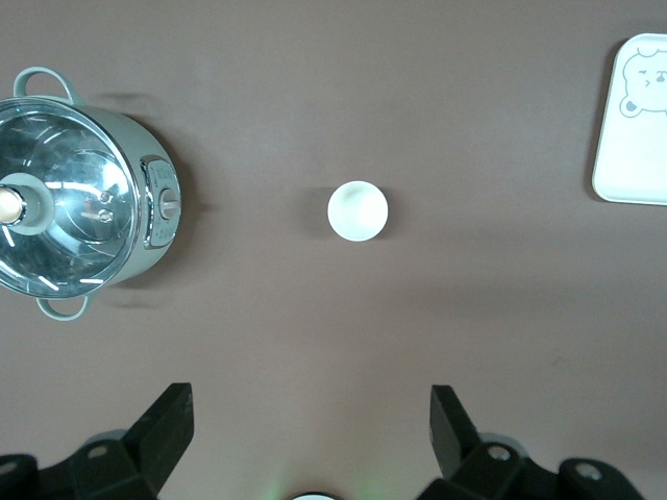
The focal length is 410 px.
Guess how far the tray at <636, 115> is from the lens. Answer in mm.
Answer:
Depth: 554 millimetres.
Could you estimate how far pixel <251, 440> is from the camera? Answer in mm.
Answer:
Pixel <251, 440> sits about 683 millimetres away.
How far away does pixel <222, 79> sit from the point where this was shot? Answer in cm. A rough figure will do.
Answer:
Somewhere near 57 centimetres.
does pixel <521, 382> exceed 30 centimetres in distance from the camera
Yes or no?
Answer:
yes
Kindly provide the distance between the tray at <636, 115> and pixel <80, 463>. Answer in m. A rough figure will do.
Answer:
Close to 0.70 metres.
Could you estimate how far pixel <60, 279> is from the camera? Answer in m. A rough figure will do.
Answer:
0.53 metres, roughly.
